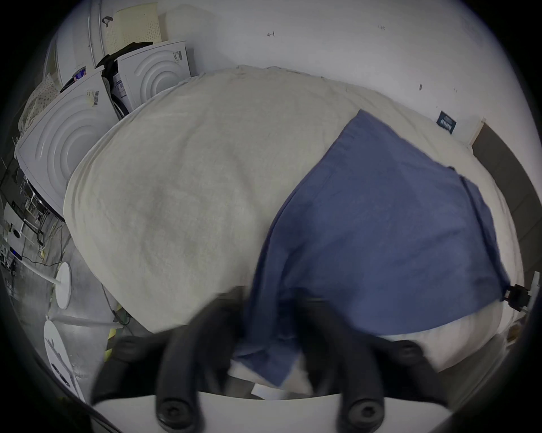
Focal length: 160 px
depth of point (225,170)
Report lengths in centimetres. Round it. Approximately 20 cm.
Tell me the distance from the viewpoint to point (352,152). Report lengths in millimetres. Roughly 225 mm from the viewpoint.
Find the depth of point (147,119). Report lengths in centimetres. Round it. It's about 32 cm away.
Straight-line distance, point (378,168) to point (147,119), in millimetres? Estimated: 594 mm.
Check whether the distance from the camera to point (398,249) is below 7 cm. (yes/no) No
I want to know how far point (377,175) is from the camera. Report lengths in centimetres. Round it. Its depth is about 21 cm.
